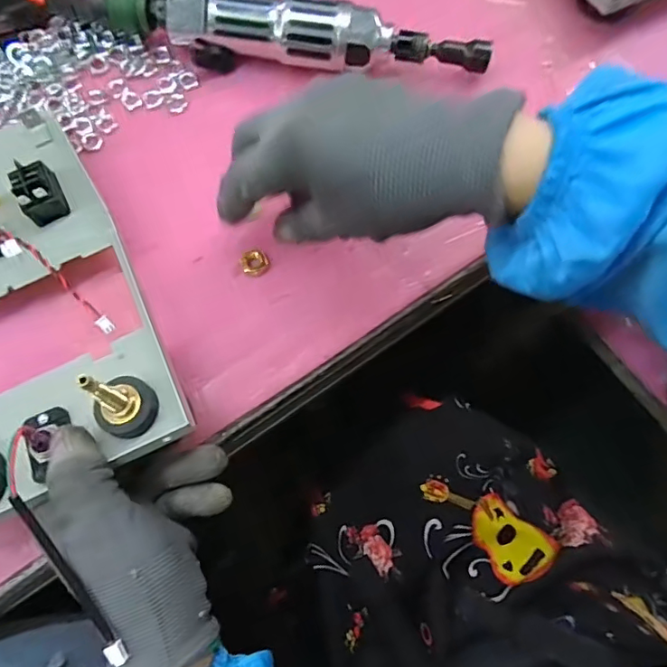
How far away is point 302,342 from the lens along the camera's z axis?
33.5cm

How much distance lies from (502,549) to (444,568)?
59mm

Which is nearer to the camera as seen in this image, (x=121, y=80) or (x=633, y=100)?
(x=633, y=100)

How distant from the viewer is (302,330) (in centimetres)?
33.7

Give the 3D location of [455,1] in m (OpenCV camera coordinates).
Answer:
(0.091, -0.248, 0.429)

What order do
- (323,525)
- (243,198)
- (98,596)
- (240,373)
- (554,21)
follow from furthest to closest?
(323,525)
(554,21)
(240,373)
(243,198)
(98,596)

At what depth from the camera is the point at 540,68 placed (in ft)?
1.31

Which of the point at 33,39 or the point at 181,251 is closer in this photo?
the point at 181,251

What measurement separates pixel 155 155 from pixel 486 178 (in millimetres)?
241

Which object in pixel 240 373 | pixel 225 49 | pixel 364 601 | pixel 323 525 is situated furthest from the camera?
pixel 323 525

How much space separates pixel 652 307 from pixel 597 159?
0.09 meters

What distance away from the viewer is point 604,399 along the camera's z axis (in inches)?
38.43

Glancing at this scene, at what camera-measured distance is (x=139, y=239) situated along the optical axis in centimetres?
34.5

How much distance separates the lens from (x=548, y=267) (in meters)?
0.24

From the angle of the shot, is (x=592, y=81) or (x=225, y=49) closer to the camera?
(x=592, y=81)

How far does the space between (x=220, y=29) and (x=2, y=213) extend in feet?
0.61

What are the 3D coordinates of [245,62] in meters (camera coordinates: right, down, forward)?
(-0.063, -0.189, 0.389)

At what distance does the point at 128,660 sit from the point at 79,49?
39.6cm

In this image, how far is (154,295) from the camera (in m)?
0.33

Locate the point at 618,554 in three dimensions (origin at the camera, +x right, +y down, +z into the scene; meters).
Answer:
(0.241, 0.188, 0.447)

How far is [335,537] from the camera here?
0.51 m

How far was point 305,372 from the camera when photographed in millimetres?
331

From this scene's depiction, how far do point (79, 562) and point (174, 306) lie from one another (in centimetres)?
15.7
